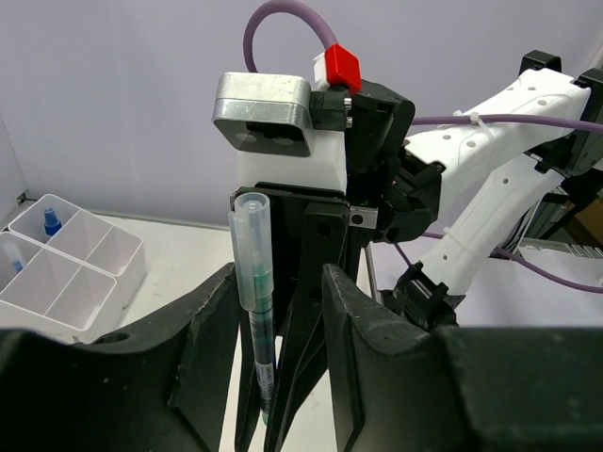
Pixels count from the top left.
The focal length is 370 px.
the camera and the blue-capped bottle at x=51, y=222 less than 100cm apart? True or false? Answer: True
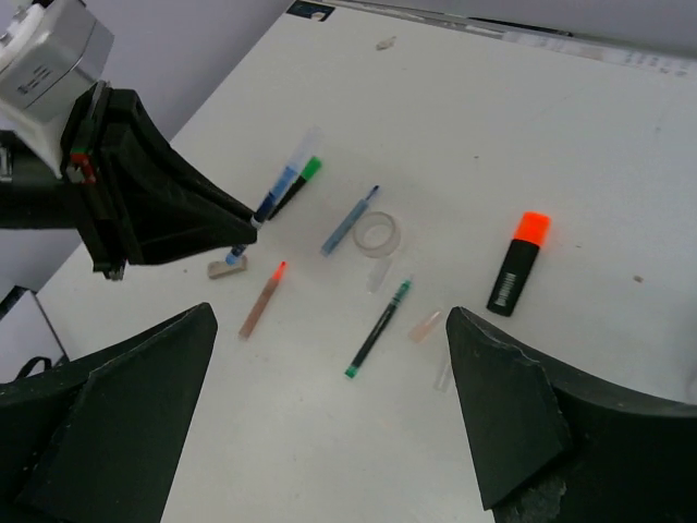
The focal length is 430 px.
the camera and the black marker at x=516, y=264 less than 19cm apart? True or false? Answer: False
